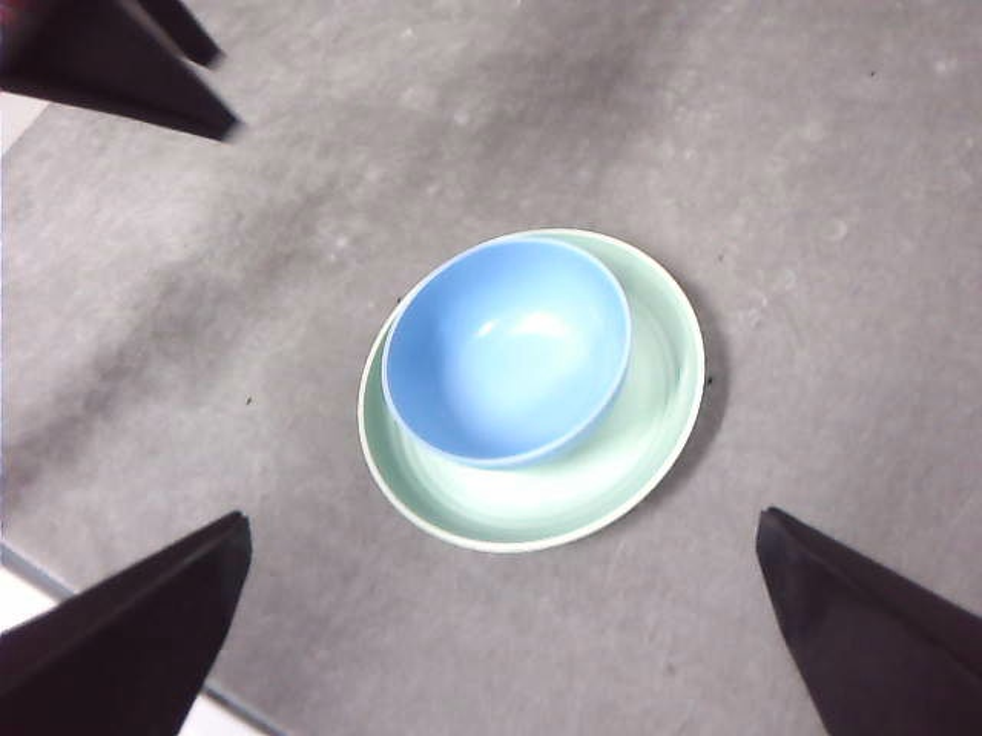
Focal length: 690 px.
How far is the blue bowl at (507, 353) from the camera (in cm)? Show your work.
True span ≈ 13.3 cm
Edge pixels: (454, 457), (561, 243)
Span in the image = √((561 - 454)² + (457 - 243)²) = 239 px
Depth = focal length × true span / span in the image = 690 × 13.3 / 239 = 38.4 cm
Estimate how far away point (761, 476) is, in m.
0.349
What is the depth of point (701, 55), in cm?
49.9
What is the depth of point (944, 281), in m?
0.368
